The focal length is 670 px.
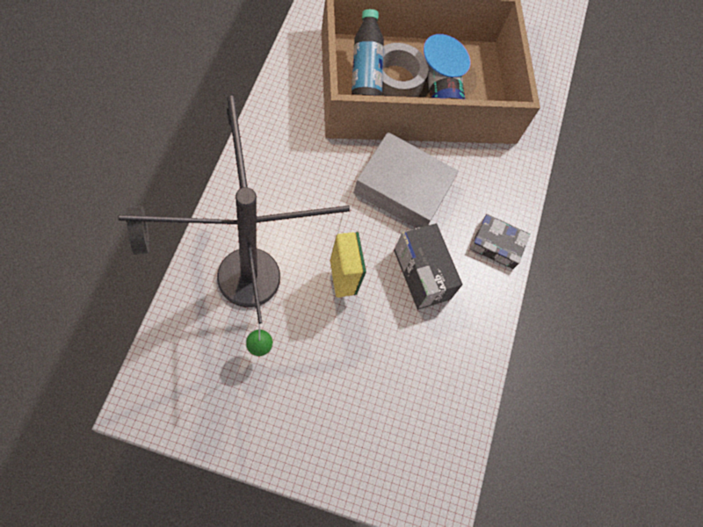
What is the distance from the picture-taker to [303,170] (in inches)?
48.36

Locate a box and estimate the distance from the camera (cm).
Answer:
[405,181], 118.9 cm

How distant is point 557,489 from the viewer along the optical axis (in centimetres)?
170.6

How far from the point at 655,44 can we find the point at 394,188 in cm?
165.8

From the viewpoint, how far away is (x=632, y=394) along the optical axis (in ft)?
6.006

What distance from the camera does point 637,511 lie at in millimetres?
1710

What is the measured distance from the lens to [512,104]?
1198 millimetres

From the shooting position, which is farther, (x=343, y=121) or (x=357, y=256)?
(x=343, y=121)

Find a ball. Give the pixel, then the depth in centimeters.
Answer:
[259,344], 101.3 centimeters

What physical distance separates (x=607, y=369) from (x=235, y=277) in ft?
3.927

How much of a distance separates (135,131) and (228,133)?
26.8 cm

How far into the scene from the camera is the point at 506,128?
4.133ft

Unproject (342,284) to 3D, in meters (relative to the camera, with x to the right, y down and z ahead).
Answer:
(-0.015, 0.032, 1.048)

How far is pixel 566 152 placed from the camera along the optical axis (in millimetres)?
2116

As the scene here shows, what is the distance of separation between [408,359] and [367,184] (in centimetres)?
31.5

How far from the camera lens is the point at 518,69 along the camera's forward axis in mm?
1275

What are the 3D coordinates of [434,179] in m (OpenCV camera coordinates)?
(0.149, -0.151, 1.198)

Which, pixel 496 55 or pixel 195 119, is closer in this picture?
pixel 496 55

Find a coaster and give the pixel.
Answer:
[446,55]

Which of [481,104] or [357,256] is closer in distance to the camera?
[357,256]
